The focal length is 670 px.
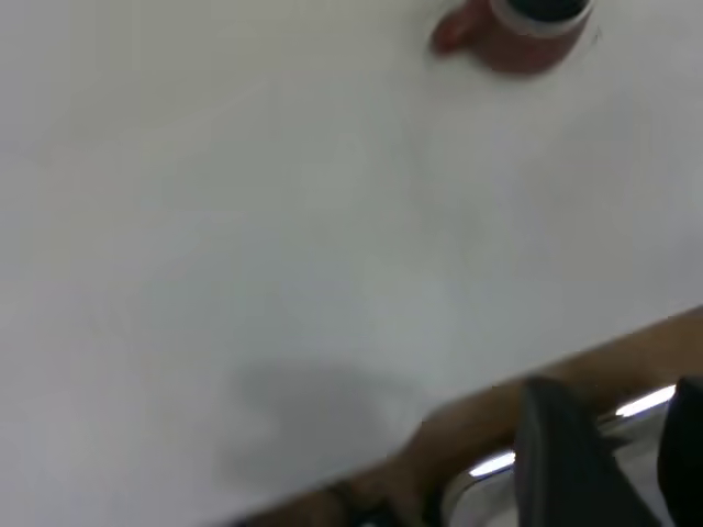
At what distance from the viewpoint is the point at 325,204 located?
56.7 centimetres

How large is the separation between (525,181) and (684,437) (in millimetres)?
468

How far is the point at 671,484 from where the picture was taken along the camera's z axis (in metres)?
0.13

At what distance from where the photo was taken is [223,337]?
1.818ft

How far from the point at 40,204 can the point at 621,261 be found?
485 mm

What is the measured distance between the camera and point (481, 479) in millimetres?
515

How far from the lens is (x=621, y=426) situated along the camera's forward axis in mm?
521

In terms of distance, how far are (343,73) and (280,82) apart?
0.178 ft

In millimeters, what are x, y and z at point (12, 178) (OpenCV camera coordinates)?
(-291, -78, 570)

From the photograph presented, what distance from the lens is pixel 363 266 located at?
561 millimetres

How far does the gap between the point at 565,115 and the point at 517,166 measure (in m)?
0.06

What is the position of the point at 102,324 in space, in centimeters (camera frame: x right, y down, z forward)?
(-21.0, 4.3, 55.6)

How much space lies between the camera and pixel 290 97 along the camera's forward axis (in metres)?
0.58

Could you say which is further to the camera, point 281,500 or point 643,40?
point 643,40

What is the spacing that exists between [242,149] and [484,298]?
0.786ft

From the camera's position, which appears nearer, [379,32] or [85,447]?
[85,447]

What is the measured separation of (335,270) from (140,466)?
0.726 ft

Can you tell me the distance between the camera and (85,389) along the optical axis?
549 mm

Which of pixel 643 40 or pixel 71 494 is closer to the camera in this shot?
pixel 71 494

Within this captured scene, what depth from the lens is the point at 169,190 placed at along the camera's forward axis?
22.39 inches

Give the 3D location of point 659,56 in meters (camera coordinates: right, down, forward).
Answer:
(0.256, -0.183, 0.578)
